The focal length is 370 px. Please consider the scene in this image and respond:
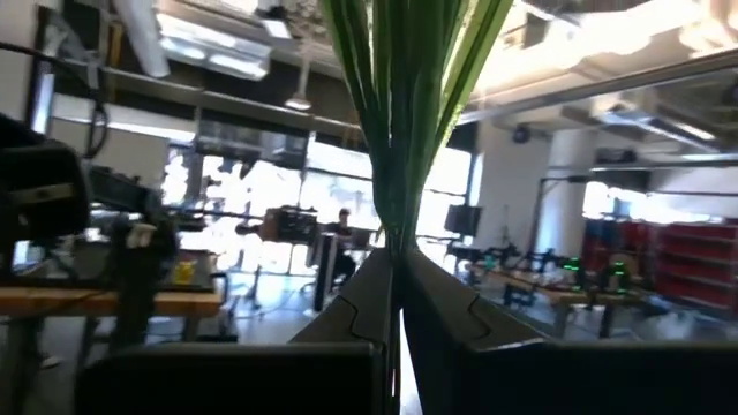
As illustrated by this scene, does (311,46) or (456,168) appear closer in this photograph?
(311,46)

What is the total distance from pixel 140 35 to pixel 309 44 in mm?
1396

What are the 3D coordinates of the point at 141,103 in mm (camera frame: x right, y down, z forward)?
(-2647, -1184, 4351)

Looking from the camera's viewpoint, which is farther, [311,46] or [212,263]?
[311,46]

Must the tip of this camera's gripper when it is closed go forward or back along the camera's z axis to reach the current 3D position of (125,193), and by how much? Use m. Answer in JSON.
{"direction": "forward", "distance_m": 0.369}

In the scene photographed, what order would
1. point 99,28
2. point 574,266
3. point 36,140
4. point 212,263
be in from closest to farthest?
point 36,140, point 212,263, point 574,266, point 99,28

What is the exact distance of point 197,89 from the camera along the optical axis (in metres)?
4.40

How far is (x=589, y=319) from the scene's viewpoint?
3581 millimetres

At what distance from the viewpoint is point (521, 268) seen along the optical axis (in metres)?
3.61

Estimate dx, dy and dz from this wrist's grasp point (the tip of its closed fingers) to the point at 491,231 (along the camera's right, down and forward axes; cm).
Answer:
(153.6, 31.6, 451.5)

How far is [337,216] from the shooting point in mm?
4878

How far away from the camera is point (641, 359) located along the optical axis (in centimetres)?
3.4

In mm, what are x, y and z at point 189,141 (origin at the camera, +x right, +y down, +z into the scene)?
(-2123, -754, 4462)

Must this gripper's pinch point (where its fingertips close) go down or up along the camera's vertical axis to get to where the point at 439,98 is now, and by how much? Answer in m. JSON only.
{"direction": "up", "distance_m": 0.045}

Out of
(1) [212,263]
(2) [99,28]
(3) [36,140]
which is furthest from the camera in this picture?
(2) [99,28]

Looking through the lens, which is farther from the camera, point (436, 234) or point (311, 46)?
point (436, 234)

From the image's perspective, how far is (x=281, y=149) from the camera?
474.8cm

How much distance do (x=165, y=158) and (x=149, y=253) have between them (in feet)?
13.89

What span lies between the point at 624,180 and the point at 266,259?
4.52 meters

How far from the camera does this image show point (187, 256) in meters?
2.13

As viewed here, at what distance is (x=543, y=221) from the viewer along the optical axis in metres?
4.42

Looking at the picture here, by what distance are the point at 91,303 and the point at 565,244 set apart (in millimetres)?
4529

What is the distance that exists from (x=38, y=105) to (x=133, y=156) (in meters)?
3.01

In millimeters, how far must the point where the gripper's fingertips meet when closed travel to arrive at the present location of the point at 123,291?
580

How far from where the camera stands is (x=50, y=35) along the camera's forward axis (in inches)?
57.01

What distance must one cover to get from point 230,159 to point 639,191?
16.865 ft

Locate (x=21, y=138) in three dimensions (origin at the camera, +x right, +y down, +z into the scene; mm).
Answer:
(-284, -53, 304)
